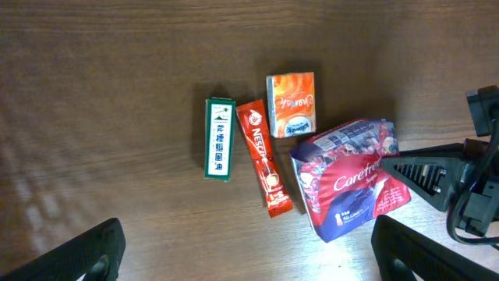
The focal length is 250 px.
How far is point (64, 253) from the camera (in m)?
0.067
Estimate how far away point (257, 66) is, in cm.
31.2
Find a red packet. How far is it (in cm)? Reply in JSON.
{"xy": [250, 112], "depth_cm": 31.0}
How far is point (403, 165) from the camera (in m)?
0.285
